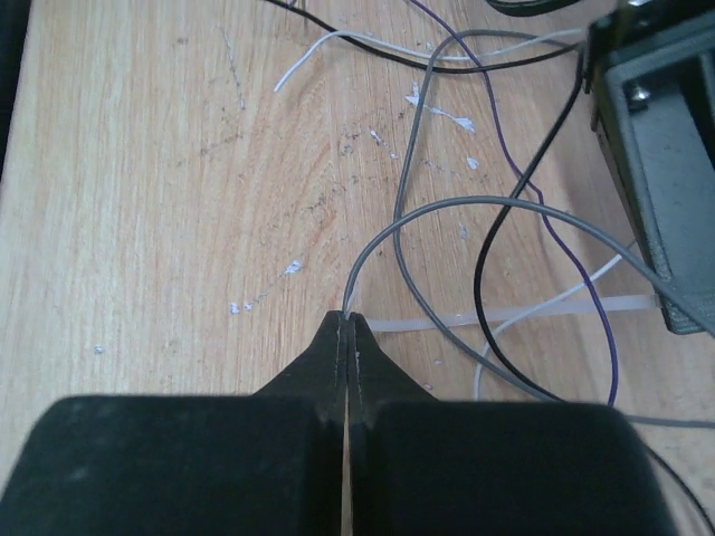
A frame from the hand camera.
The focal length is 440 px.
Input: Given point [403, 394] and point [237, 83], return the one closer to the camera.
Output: point [403, 394]
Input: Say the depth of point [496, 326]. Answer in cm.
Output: 19.8 cm
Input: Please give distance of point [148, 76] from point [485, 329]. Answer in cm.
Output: 19.5 cm
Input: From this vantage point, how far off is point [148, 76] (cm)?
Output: 20.4 cm
